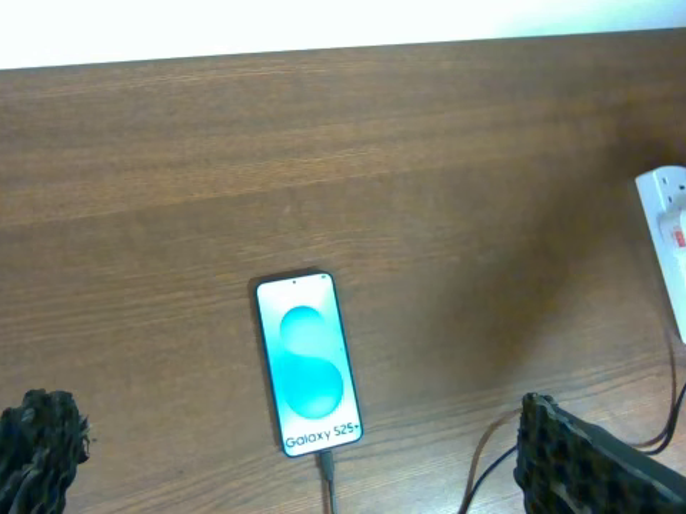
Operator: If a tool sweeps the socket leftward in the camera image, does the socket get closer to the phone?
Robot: yes
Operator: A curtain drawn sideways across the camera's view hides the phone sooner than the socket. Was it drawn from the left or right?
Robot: left
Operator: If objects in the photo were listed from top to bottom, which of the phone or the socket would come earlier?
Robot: the socket
